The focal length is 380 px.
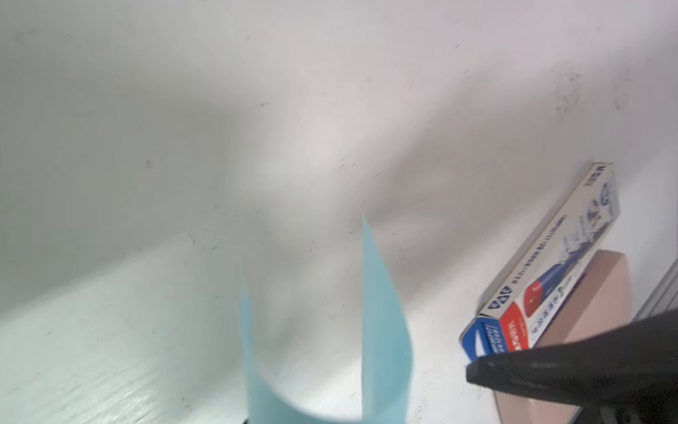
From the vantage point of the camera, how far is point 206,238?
145mm

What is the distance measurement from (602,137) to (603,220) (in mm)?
72

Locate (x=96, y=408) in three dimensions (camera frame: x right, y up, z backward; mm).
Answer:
(-85, -64, -130)

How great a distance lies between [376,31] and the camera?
0.603 feet

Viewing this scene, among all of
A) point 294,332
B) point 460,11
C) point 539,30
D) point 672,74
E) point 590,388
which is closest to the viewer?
point 590,388

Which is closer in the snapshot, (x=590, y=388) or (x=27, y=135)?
(x=27, y=135)

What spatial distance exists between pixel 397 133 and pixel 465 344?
5.71 inches

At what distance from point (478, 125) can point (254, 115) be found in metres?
0.150

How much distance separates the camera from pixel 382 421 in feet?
0.214

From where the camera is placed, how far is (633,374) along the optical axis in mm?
136

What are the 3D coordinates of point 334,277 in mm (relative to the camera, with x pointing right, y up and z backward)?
(-3, -30, -185)

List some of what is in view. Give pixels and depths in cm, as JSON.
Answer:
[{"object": "pen box", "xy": [548, 265], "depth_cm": 28.0}]

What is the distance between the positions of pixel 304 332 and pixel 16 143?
12.7 cm

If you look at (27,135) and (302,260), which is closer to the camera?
(27,135)

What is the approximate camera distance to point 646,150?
0.417 meters

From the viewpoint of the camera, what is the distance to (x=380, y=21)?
18.4 centimetres

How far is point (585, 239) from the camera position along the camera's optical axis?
311mm

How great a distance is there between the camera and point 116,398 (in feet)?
0.437
